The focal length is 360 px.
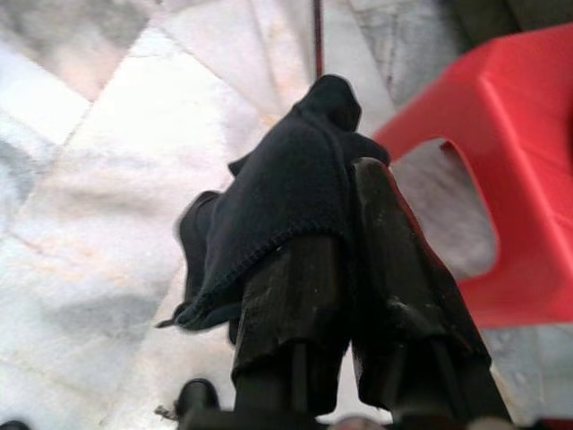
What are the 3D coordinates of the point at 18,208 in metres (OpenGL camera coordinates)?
(-0.506, 0.004, -0.677)

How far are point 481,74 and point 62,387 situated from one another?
2.502 feet

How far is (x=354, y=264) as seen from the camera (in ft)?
0.22

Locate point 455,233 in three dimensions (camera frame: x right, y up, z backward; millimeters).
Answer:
(354, -49, -760)

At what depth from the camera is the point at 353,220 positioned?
73mm

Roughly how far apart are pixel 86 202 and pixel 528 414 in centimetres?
94.4

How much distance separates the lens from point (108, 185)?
0.71m

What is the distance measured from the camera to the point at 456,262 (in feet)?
2.44

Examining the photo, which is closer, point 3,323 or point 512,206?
point 512,206

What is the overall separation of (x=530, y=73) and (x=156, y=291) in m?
0.64

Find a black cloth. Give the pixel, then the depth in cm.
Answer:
[277, 216], 7.0 cm

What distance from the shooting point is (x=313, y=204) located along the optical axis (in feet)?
0.23

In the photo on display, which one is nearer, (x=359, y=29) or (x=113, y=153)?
(x=113, y=153)

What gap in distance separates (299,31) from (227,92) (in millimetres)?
234

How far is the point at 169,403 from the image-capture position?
626 millimetres

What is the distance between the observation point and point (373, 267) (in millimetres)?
62

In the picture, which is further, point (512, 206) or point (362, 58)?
point (362, 58)

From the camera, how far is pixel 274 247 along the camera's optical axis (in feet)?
0.21
